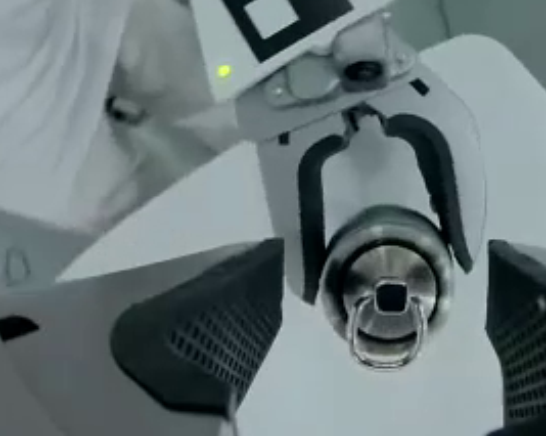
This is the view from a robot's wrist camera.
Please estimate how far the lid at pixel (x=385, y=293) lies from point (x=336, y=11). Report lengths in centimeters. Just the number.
12
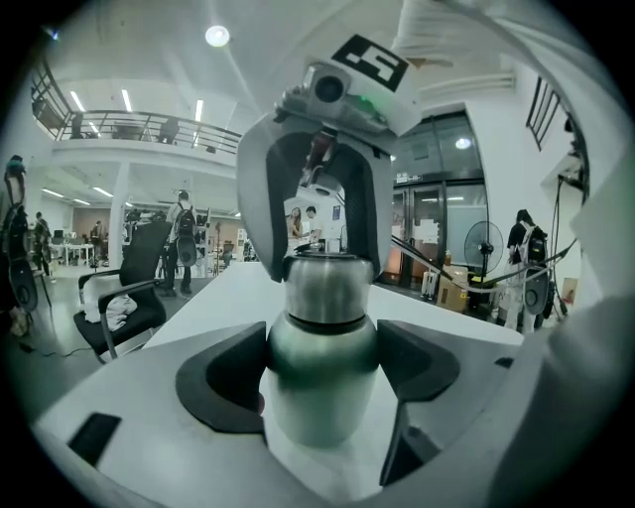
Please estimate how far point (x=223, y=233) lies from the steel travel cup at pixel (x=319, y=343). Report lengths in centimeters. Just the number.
448
